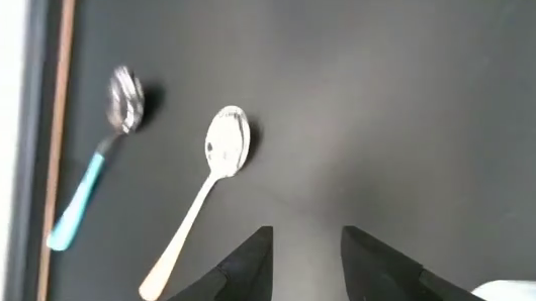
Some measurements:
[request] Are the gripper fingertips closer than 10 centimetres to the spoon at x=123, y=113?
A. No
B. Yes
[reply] A.
